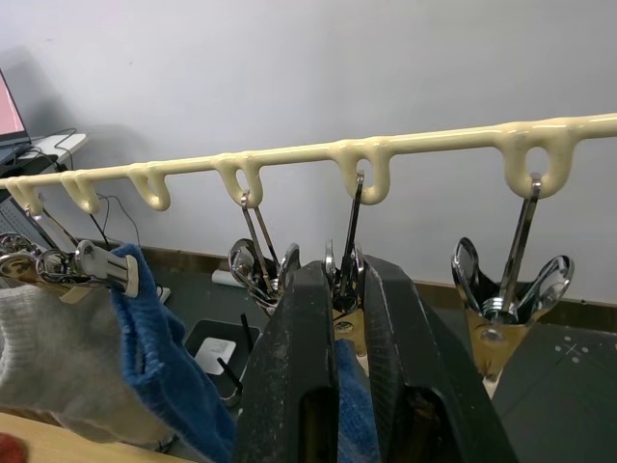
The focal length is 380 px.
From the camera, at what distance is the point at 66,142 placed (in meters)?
1.02

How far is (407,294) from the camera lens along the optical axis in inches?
3.11

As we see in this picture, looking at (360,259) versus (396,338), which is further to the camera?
(360,259)

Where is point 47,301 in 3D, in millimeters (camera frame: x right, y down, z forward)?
(-137, 38, 193)

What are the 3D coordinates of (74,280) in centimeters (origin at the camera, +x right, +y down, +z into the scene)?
(-11.3, 2.4, 17.7)

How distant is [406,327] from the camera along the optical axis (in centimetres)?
7.0

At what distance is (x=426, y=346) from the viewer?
0.218 ft

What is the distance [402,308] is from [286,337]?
2.4 centimetres

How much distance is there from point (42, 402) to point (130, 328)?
76mm

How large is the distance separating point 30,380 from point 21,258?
0.242 ft

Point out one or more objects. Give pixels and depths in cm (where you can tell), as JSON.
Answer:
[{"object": "metal clip", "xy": [342, 280], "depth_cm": 10.6}, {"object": "unused clip", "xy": [506, 290]}]

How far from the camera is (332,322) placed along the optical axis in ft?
0.24

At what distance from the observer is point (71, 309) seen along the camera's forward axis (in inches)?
8.07

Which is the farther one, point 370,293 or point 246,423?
point 370,293

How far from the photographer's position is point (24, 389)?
0.20 metres

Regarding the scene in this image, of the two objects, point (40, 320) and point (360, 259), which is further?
point (40, 320)

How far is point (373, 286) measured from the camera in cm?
8.7
